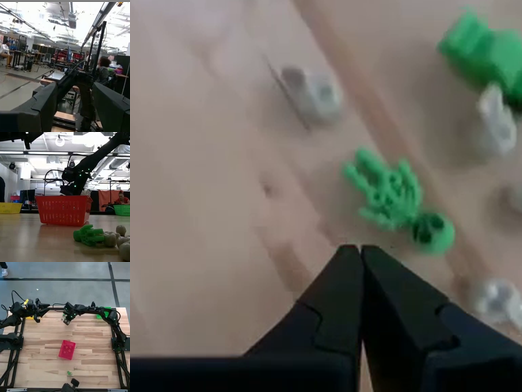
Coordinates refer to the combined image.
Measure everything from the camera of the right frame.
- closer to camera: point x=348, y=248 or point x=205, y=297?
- Point x=348, y=248
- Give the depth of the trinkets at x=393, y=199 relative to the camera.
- 117 mm
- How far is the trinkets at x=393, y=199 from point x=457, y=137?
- 27 mm
